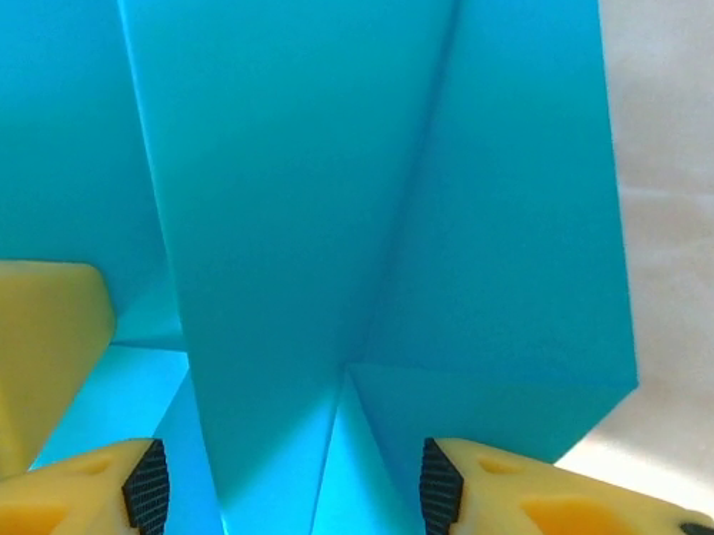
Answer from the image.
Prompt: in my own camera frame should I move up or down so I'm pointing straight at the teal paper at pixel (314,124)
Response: up

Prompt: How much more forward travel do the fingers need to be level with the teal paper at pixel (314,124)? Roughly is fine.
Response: about 3 centimetres

